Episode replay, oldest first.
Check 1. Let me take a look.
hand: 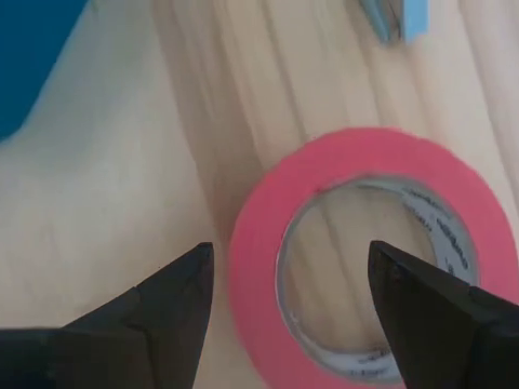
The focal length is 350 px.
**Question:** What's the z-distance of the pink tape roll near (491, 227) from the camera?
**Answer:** 138 millimeters.

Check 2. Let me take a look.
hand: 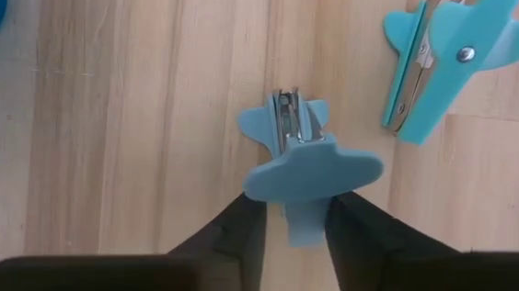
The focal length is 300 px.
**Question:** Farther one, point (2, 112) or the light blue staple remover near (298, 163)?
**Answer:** Point (2, 112) is farther.

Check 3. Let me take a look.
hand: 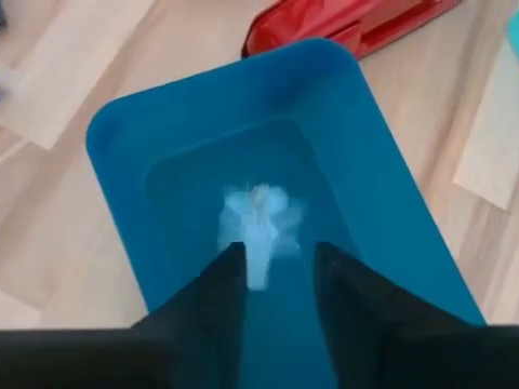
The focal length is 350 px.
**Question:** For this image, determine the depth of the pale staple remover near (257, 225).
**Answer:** Around 208 millimeters.

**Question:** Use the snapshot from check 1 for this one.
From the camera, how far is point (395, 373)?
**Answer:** 135 millimeters.

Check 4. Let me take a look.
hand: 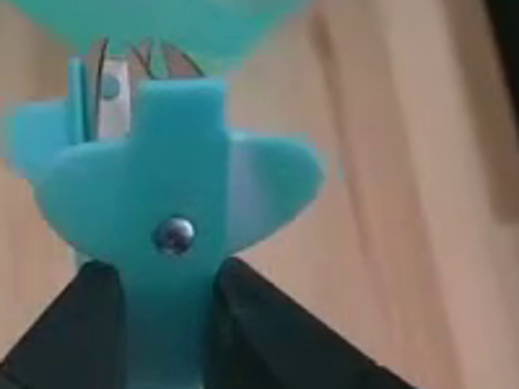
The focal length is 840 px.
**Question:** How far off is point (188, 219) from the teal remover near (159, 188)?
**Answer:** About 5 millimeters, straight-line.

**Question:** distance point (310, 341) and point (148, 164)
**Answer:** It's about 25 millimeters.

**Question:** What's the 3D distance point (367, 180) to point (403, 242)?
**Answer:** I'd say 22 millimeters.

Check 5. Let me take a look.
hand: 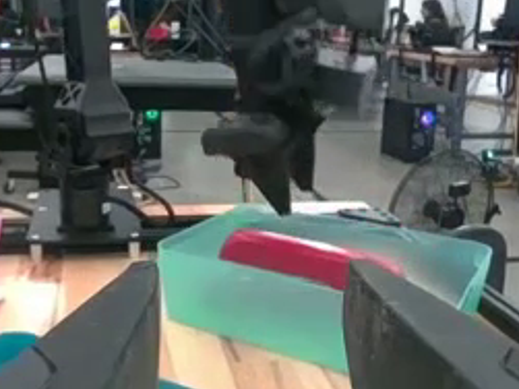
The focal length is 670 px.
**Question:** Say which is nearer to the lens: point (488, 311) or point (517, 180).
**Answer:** Point (488, 311) is in front.

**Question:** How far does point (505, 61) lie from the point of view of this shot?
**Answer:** 4152 millimeters or so.

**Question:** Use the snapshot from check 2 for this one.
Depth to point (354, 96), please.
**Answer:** I'd estimate 120 millimeters.

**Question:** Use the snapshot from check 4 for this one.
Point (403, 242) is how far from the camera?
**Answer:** About 274 millimeters.

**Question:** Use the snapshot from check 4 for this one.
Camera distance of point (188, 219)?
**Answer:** Depth: 94 millimeters.

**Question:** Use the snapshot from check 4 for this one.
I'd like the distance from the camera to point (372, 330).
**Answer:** It's about 260 millimeters away.

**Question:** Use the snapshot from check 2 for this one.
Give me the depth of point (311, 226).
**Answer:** The depth is 97 millimeters.

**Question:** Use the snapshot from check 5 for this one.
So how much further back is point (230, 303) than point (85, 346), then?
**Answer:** 483 millimeters behind.

